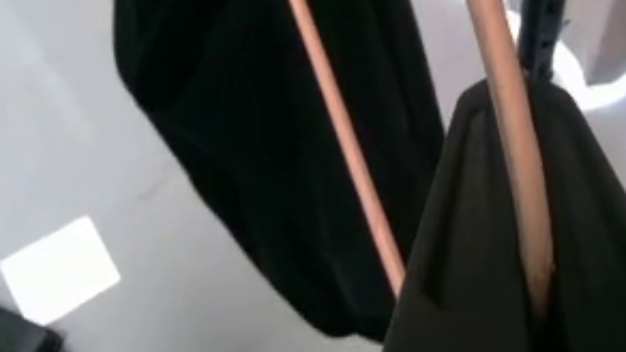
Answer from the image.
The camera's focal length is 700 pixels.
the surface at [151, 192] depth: 1.4m.
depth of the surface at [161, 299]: 1.3m.
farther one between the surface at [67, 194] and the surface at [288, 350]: The surface at [67, 194].
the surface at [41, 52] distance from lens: 1.7m.
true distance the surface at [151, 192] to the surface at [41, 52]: 0.5m.
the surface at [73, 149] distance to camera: 1.5m.
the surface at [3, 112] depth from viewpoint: 1.6m.
